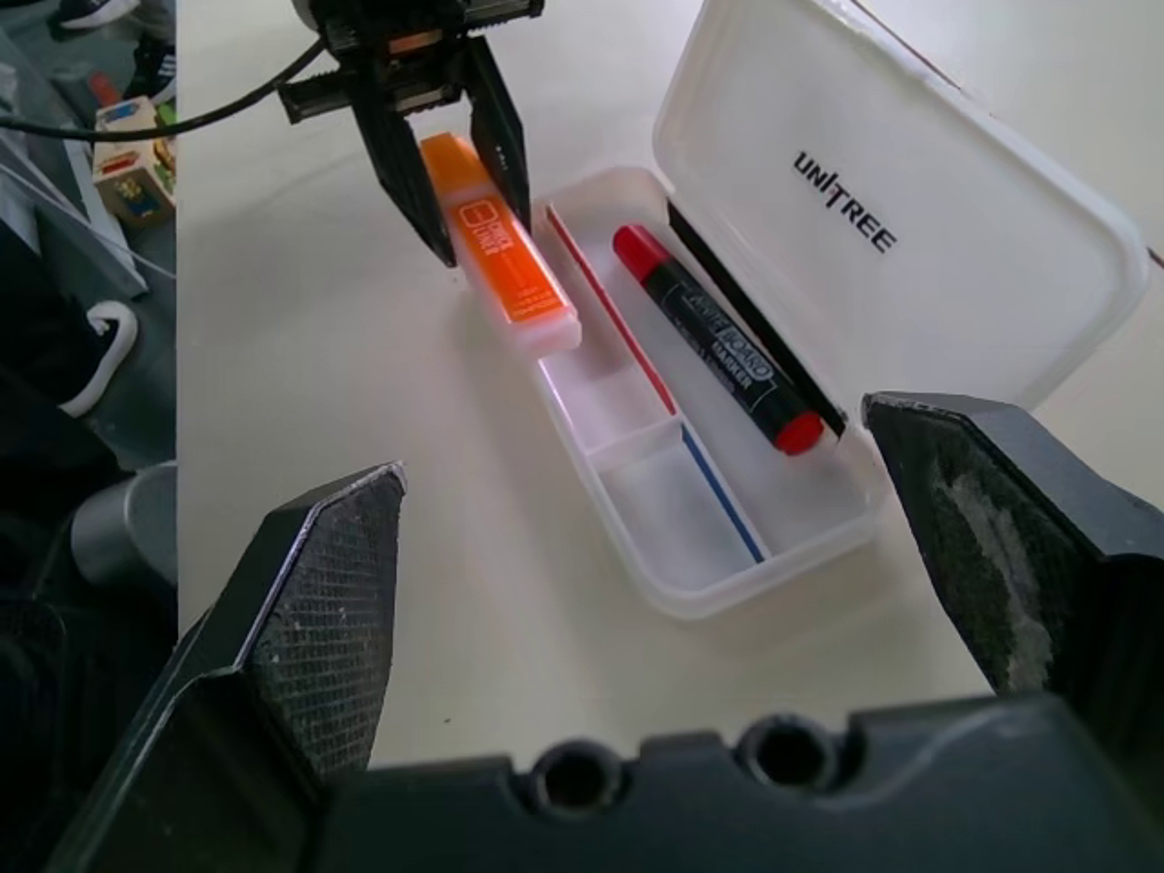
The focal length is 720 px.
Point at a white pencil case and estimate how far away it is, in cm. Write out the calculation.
Position in the image: (948, 235)
Edge pixels: (606, 526), (967, 100)
Size in pixels = sqrt((967 - 606)^2 + (526 - 100)^2) = 558 px
Real size: about 16.4 cm
Distance from the camera = focal length * real size / size in pixels = 720 * 16.4 / 558 = 21.2 cm
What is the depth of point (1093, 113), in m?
0.353
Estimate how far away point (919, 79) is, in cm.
21.2
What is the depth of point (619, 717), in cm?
21.1
